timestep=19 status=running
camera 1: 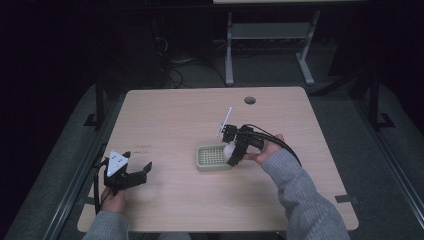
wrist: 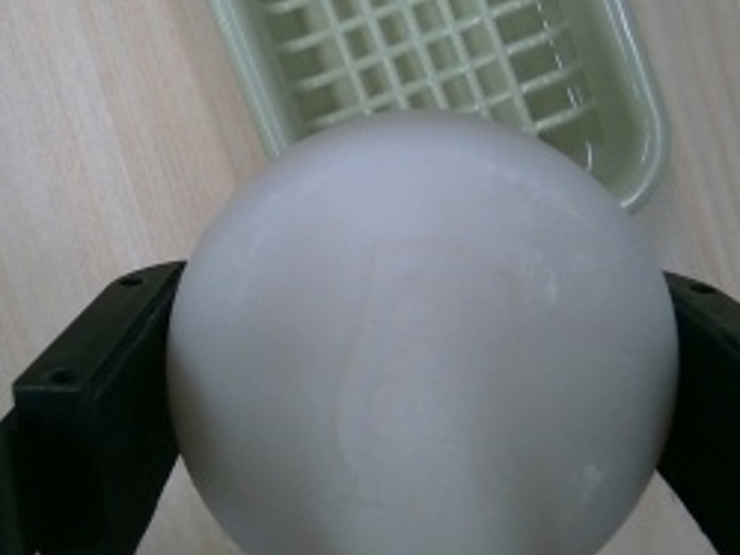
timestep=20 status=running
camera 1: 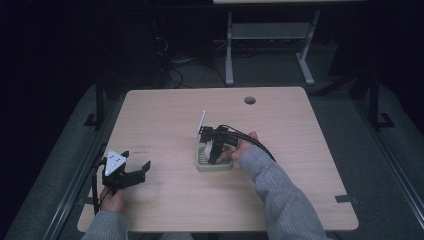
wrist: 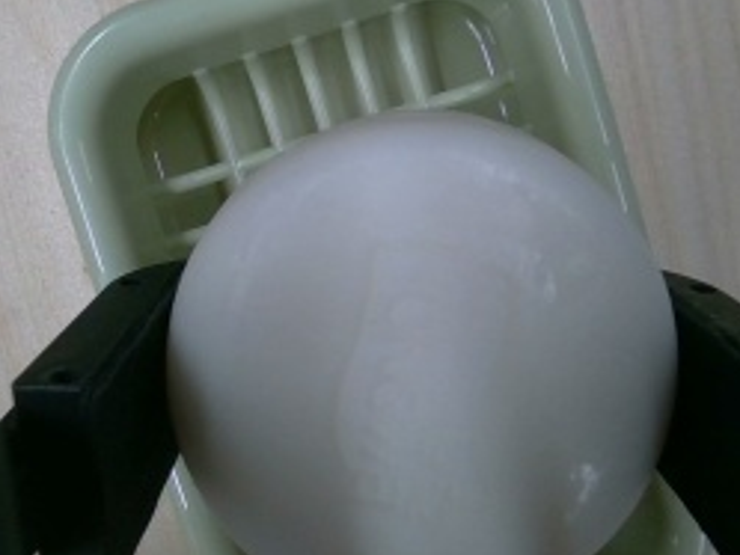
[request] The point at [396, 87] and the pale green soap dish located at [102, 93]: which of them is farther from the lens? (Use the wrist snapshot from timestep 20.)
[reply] The point at [396, 87] is farther.
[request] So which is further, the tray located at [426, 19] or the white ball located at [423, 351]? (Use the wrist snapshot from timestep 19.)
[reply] Probably the tray.
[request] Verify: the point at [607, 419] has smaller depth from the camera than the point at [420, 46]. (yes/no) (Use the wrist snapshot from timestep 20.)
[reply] yes
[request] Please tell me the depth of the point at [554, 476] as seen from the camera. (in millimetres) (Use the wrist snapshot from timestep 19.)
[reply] About 74mm.
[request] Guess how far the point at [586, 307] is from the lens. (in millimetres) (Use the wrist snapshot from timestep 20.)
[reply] 72mm, roughly.
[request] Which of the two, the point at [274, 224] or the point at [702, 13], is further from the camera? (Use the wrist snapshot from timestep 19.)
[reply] The more distant is the point at [702, 13].
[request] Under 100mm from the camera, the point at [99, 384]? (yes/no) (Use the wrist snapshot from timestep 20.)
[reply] yes
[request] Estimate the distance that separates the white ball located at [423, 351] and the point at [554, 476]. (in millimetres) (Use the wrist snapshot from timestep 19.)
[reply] Roughly 21mm.
